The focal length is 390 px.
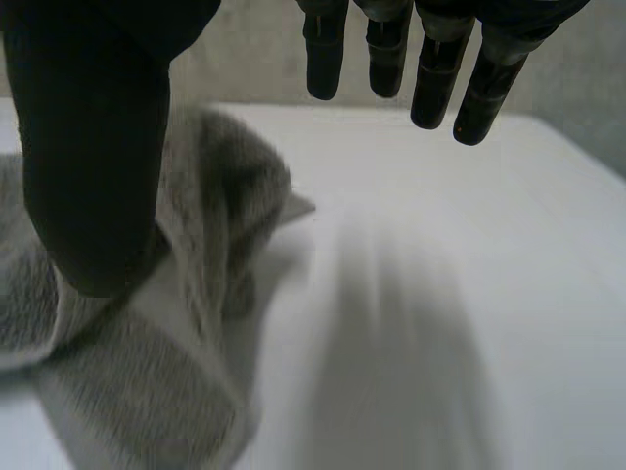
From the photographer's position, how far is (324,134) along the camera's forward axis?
636 millimetres

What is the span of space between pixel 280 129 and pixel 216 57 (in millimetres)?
196

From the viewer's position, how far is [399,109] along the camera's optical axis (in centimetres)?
71.6

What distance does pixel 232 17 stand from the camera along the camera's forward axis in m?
0.665

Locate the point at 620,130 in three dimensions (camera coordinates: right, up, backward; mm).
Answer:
(561, 182, -688)

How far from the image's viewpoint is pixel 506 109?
0.691 meters

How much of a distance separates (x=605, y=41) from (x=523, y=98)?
137mm

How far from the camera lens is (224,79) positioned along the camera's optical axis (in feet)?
2.367

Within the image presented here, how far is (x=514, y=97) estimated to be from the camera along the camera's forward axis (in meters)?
0.680

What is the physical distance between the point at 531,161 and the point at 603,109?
0.882ft

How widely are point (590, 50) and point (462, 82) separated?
0.203 m

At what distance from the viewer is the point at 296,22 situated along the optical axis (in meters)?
0.657

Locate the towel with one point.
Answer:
[118, 393]

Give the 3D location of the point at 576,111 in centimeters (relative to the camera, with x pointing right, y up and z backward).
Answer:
(47.6, 21.5, -68.1)

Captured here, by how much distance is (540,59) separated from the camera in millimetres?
645
